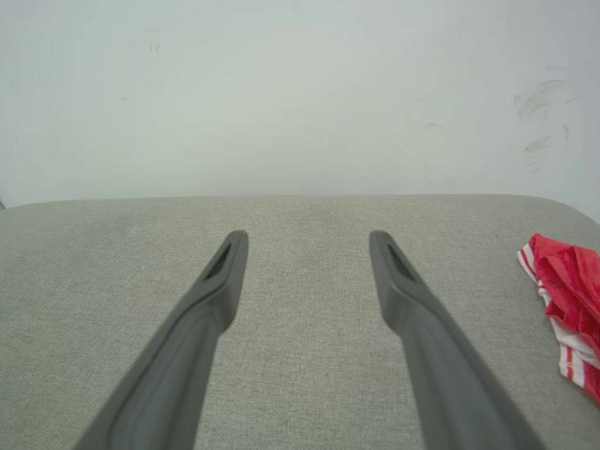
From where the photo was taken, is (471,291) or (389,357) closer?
(389,357)

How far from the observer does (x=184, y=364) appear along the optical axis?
65mm

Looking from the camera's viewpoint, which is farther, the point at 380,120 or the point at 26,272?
the point at 380,120

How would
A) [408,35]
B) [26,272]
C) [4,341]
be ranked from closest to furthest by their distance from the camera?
[4,341]
[26,272]
[408,35]

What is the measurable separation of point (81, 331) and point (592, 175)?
903 millimetres

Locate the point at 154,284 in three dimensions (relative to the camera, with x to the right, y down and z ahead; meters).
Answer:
(-0.163, 0.066, 0.342)

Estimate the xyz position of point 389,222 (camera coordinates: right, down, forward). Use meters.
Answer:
(0.122, -0.004, 0.414)

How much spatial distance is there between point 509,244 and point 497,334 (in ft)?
0.481

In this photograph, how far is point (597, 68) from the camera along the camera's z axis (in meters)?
0.505

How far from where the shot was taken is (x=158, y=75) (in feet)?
2.078

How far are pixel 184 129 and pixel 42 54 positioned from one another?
13.79 inches

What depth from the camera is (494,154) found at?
0.614m

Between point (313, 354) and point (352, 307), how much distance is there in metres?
0.060

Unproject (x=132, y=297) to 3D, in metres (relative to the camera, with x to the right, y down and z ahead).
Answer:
(-0.179, 0.077, 0.327)

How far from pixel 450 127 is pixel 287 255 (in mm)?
460

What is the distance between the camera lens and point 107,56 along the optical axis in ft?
2.066

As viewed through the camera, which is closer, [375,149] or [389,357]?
[389,357]

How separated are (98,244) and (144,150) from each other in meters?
0.382

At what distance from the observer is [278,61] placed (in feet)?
1.918

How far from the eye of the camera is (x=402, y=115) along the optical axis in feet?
1.978

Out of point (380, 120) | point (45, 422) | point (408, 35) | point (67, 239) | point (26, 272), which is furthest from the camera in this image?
point (380, 120)

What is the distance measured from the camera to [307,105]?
61.9 cm

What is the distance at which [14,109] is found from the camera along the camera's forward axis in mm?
730
